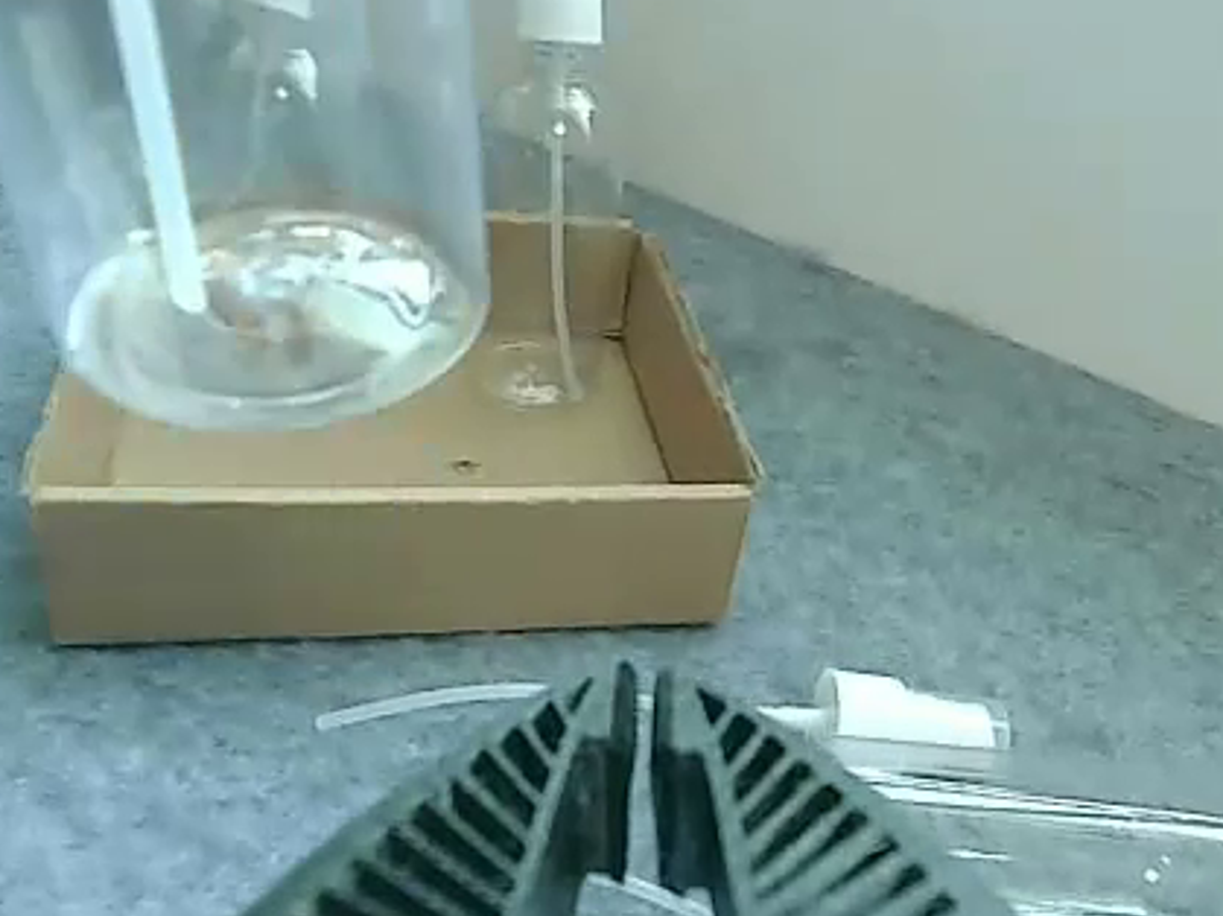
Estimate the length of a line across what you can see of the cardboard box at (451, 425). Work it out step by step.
Actual size ≈ 15.6 cm
Endpoints: (37, 440), (734, 415)
Size in the image = √((734 − 37)² + (440 − 415)²) = 697 px
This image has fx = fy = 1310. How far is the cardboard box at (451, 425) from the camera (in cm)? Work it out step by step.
Depth = focal length × actual size / size in the image = 1310 × 15.6 / 697 = 29.3 cm
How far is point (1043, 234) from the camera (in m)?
0.468
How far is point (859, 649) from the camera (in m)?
0.327
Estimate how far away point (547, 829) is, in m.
0.104
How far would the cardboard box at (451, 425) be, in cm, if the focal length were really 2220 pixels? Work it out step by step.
Depth = focal length × actual size / size in the image = 2220 × 15.6 / 697 = 49.7 cm
